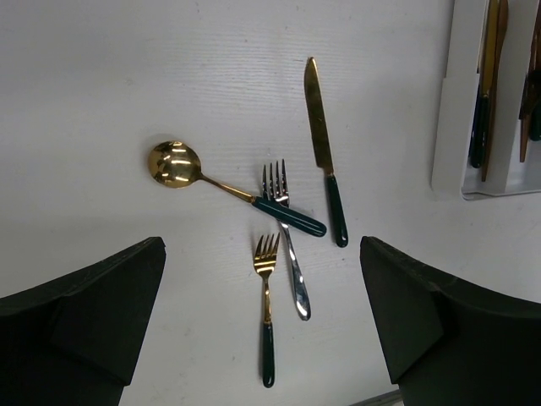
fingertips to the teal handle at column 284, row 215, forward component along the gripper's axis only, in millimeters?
116mm or so.
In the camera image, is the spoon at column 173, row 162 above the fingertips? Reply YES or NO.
YES.
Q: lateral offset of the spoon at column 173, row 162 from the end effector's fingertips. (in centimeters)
Roughly 7.7cm left for the spoon at column 173, row 162.
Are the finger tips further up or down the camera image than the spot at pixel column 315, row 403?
The finger tips are further up in the camera image.
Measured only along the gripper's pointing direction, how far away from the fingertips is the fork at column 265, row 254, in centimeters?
9.5cm.
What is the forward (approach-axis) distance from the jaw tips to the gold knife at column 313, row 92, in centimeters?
Still 20.2cm.
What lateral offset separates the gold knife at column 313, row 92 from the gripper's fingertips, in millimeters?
Something like 45mm right.
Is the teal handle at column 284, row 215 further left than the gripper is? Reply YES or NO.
NO
